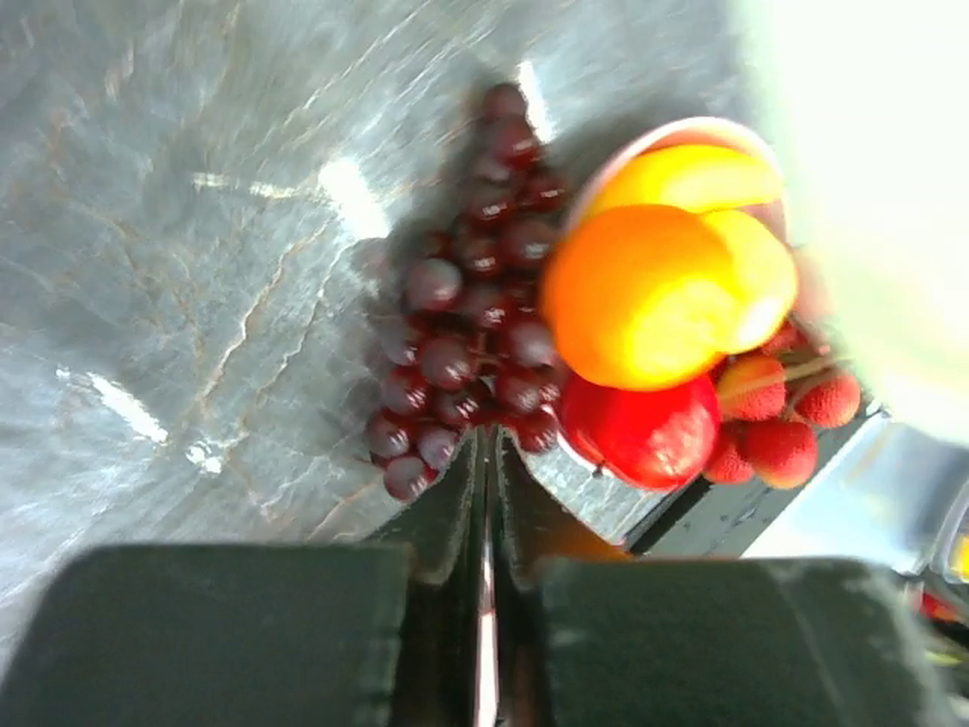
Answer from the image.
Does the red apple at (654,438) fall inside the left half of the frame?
no
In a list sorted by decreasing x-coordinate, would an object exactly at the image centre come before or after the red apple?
after
